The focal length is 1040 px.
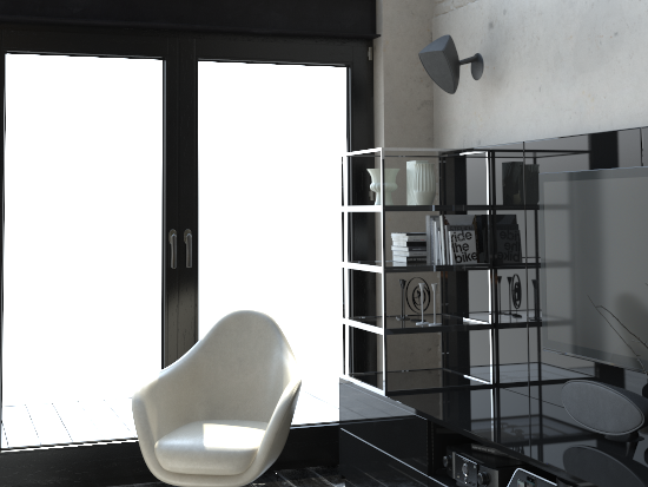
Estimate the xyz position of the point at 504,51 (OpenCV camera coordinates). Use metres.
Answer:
(0.91, -0.96, 5.15)

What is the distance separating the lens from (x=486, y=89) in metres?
5.35

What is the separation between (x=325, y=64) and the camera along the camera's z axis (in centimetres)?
585

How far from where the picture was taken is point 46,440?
663 centimetres

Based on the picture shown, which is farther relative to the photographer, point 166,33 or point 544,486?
point 166,33

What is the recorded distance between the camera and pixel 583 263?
4304 mm

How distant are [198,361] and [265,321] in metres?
0.37

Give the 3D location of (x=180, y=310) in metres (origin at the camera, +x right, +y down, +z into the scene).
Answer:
(-0.76, 0.35, 5.61)

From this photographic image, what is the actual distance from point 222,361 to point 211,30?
5.91 feet

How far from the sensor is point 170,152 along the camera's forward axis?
5.56 meters

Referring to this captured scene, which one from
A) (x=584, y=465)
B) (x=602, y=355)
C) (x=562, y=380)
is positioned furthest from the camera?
(x=562, y=380)

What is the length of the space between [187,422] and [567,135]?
7.09 ft

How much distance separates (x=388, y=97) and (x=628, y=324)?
2272 millimetres

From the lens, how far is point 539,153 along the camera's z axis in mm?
4719

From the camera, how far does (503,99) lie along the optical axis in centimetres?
518

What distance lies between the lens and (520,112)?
5031mm

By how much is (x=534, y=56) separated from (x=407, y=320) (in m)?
1.48

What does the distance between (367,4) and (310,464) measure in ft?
8.51

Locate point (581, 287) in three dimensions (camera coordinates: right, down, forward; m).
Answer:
(1.06, 0.18, 4.33)

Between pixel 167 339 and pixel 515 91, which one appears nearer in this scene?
pixel 515 91

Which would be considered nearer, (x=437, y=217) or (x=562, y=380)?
(x=562, y=380)

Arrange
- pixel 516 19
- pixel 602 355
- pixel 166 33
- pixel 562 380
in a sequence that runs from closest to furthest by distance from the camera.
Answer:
pixel 602 355 → pixel 562 380 → pixel 516 19 → pixel 166 33

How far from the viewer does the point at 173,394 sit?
483 centimetres
